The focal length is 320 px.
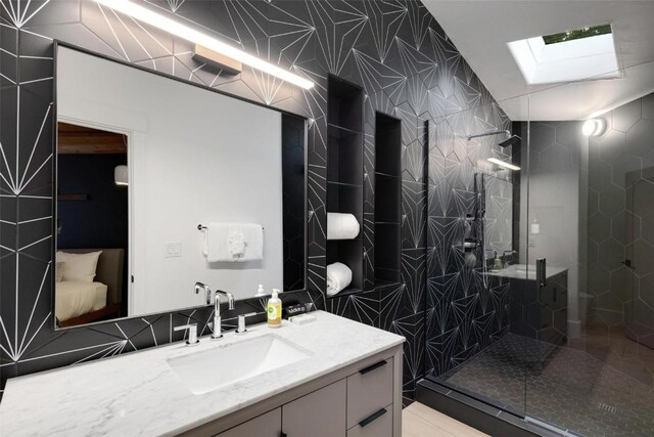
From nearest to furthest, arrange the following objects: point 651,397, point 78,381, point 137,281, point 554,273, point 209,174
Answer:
point 78,381
point 137,281
point 209,174
point 651,397
point 554,273

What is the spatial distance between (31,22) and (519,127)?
3240 mm

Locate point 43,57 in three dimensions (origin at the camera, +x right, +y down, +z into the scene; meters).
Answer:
(-0.91, -0.51, 1.03)

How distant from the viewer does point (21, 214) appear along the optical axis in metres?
0.98

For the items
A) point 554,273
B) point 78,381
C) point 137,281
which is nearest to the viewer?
point 78,381

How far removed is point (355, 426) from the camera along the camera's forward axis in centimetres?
120

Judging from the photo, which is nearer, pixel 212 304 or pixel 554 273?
pixel 212 304

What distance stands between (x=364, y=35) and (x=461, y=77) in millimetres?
1516

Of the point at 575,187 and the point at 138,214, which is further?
the point at 575,187

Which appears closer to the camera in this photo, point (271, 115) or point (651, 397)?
point (271, 115)

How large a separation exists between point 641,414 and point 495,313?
1203mm

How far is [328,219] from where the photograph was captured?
193 centimetres

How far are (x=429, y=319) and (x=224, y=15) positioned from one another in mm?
2483

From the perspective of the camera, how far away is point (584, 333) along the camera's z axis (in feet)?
7.57

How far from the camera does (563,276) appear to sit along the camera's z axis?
7.92 feet

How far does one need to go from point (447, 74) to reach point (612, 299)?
2200mm

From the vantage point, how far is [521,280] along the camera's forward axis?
2867mm

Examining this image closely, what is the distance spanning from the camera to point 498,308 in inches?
121

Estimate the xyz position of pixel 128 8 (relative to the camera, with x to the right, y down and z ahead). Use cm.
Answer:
(-72, -76, 116)

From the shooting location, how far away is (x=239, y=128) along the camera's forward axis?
1.54 meters

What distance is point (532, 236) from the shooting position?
2.64 meters

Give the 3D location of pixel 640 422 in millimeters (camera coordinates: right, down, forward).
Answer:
(1873, 1216, 1914)

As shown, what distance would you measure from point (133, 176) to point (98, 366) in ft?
2.19
